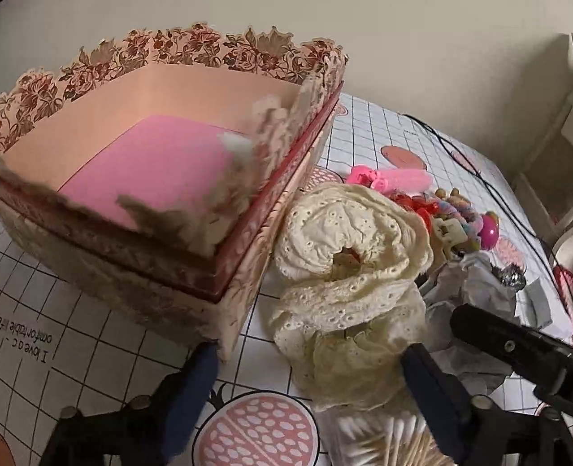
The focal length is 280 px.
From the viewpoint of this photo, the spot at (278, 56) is 22.3 centimeters away.
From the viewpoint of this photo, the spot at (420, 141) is 39.6 centimeters away.
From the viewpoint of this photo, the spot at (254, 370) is 13.5 centimeters away.
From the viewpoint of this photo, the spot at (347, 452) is 9.6 centimeters away.
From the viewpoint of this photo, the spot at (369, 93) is 47.6 centimeters away.
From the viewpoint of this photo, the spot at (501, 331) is 9.1 centimeters away.
